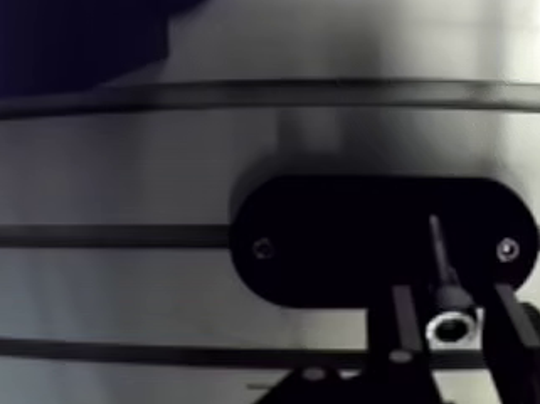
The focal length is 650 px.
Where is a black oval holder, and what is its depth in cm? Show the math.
Pixel: (317, 241)
Edges: (227, 242), (539, 242)
Size in the image = 539 − 227 = 312 px
Actual size ≈ 10.5 cm
Depth = focal length × actual size ÷ size in the image = 650 × 10.5 ÷ 312 = 21.9 cm
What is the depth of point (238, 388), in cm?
24.8
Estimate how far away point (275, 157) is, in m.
0.212
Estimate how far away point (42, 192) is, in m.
0.218
